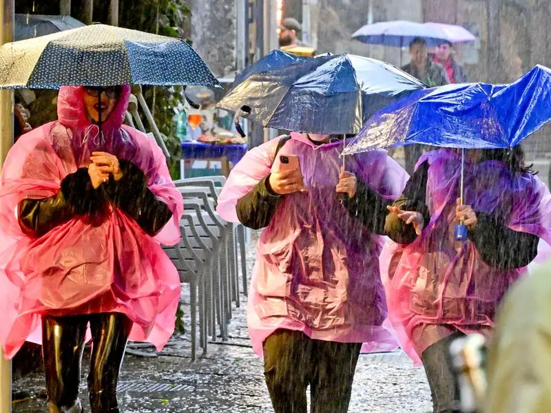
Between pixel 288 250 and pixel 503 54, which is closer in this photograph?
pixel 288 250

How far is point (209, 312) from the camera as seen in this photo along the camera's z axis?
16922 mm

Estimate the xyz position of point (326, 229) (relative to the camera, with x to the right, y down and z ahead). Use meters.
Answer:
(0.23, 0.10, 10.06)

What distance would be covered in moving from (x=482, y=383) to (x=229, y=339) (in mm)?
14216

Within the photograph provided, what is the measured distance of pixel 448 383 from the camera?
9.39 meters

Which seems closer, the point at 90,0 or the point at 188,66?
the point at 188,66

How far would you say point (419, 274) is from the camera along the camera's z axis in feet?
32.3

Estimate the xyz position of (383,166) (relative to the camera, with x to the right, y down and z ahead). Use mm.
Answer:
(490, -183, 10359)

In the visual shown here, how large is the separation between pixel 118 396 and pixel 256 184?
436 centimetres

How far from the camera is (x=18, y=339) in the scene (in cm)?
1024

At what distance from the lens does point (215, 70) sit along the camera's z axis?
29063mm

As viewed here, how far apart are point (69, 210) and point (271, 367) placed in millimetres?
1106

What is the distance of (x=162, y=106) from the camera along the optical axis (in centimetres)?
1805

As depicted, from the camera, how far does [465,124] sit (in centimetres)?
937

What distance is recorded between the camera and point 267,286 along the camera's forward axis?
10109mm

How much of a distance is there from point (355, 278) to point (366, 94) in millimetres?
851

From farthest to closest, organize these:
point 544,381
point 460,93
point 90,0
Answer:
point 90,0 > point 460,93 > point 544,381

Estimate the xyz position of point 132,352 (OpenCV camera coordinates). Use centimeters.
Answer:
(-105, 107, 1672)

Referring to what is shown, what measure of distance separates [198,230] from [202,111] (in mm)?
11958

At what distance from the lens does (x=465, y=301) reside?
9.60 metres

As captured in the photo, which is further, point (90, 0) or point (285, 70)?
point (90, 0)

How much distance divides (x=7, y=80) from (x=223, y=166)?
1595 centimetres

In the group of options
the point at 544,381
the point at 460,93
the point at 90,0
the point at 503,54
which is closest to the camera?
the point at 544,381
